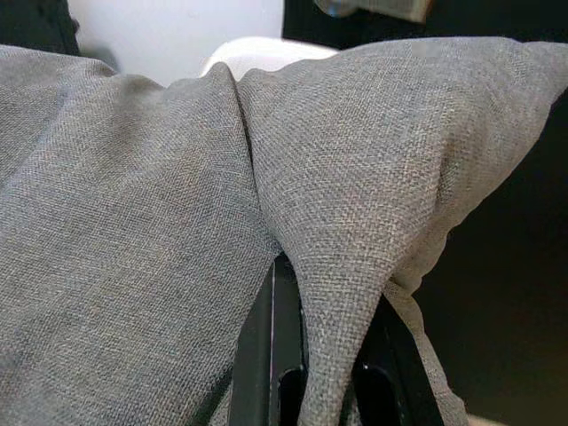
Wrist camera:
Question: Which is nearer to us in this shot, the point at column 412, row 127 or the point at column 265, row 232? Reply in plain English.
Answer: The point at column 412, row 127 is nearer the lens.

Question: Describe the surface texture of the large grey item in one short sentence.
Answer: It has a coarse, woven texture with fine, speckled threads.

Question: The point at column 378, row 90 closer than 0.05 m to the lens? Yes or no?
Answer: No

Question: Please report the distance between the lens and the spot seen at column 134, row 223. (Unit: m) Reply in plain English.
Answer: Roughly 0.104 m from the viewpoint.

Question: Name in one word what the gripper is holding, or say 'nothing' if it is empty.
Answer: Fabric

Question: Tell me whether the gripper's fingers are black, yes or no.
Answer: Yes, they are black.

